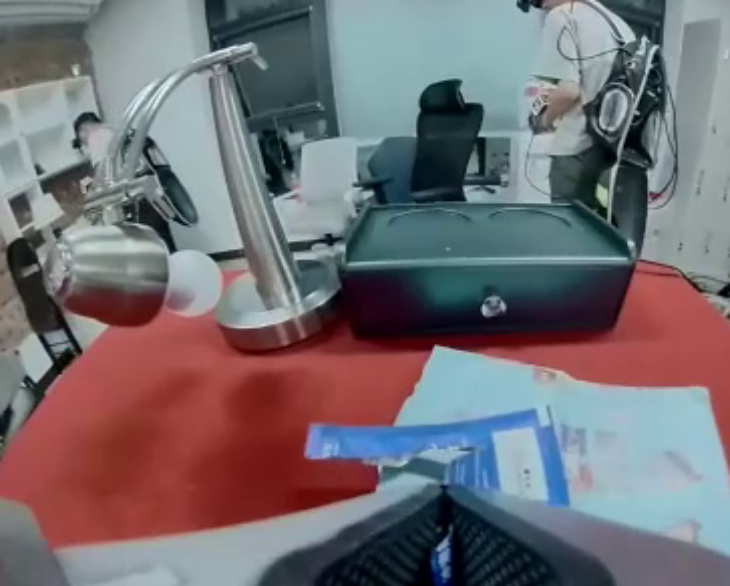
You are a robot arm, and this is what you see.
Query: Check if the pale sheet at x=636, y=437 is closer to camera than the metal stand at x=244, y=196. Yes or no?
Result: yes
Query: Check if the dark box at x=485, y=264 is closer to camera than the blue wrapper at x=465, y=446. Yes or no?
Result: no
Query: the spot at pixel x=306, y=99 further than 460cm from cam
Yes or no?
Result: no
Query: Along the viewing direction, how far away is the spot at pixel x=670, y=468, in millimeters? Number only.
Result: 86
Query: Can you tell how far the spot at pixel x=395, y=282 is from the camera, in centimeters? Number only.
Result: 22.7
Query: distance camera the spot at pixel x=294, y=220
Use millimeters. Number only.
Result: 2110
